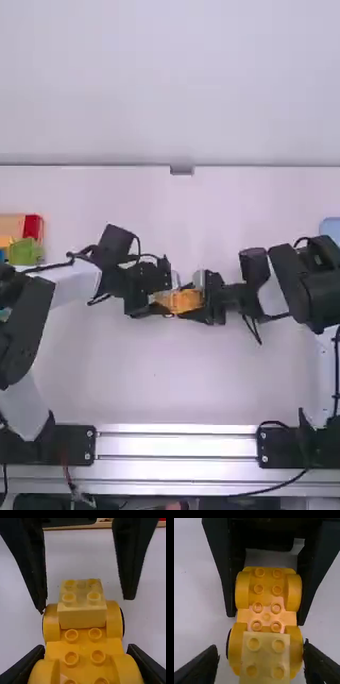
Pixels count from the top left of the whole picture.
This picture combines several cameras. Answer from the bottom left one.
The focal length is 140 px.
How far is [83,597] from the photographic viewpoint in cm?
9.4

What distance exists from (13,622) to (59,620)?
7.1 cm

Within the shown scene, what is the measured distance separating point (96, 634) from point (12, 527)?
0.265 feet

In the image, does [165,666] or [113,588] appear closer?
[165,666]

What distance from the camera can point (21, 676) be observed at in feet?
0.192

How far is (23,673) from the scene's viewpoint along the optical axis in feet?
0.207

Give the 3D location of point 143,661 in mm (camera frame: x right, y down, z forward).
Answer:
(33, 32, 71)

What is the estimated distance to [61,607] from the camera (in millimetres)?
89

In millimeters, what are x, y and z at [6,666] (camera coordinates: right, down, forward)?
(-60, 51, 107)

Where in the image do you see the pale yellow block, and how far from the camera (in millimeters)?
(82, 617), 90 millimeters

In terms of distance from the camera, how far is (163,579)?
173 millimetres

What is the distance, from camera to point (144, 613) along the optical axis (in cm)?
13.4

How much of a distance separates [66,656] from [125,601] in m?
0.095

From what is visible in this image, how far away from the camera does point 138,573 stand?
0.297 feet

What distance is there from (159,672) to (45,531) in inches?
15.32

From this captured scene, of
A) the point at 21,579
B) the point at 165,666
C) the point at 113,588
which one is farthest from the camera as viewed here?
the point at 21,579

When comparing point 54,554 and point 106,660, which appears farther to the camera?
point 54,554

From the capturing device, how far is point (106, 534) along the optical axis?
315 millimetres
